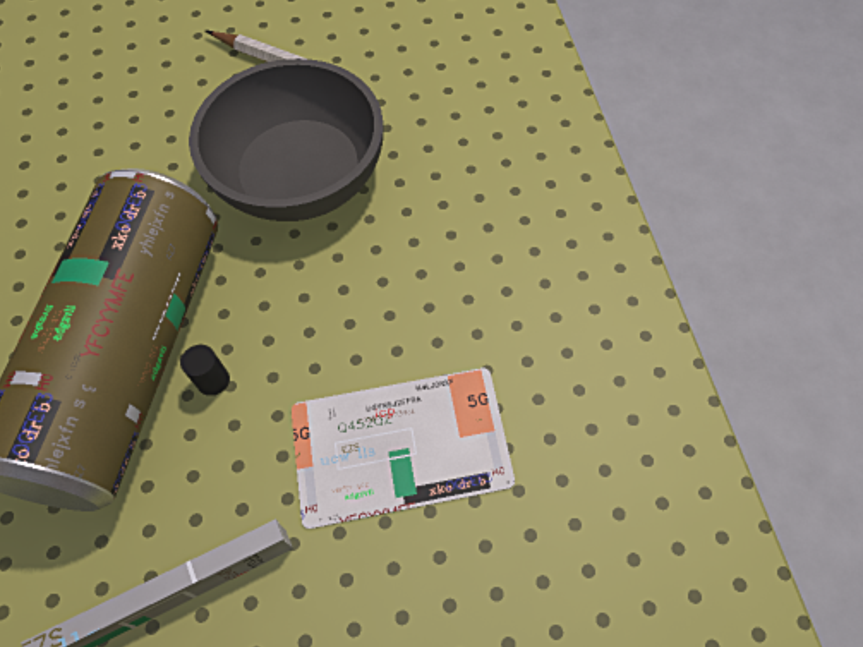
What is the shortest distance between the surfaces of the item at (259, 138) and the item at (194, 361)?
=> 6.6 centimeters
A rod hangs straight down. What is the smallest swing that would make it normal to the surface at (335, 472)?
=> 0 deg
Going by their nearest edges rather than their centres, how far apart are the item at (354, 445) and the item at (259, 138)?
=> 8.4 centimeters
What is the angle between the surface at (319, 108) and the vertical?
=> 37 deg
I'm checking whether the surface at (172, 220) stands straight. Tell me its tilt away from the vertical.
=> 44 deg
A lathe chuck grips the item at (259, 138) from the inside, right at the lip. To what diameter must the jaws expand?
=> 8.2 centimeters
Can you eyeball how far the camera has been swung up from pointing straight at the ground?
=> 28 deg
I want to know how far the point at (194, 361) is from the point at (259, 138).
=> 13.4 centimeters
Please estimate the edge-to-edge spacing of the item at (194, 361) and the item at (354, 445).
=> 3.1 centimeters
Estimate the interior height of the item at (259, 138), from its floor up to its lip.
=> 2.7 centimeters
